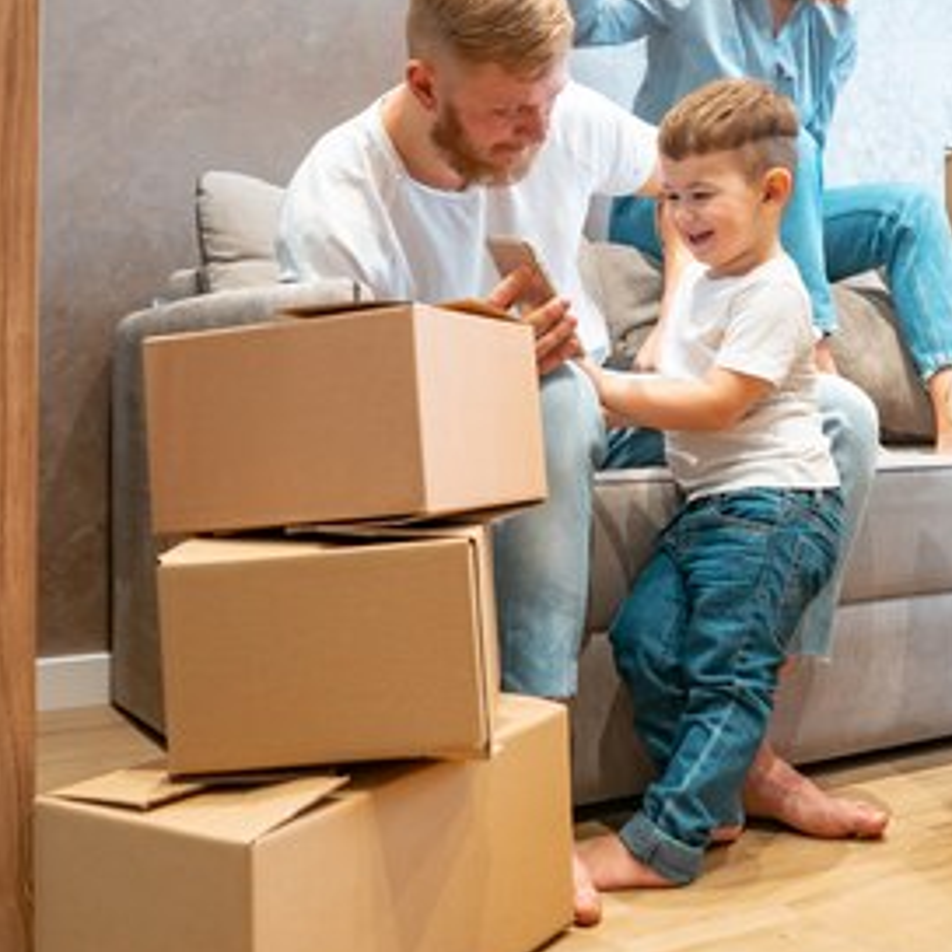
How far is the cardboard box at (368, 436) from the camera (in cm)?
111.5
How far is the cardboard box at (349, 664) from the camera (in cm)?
107.5
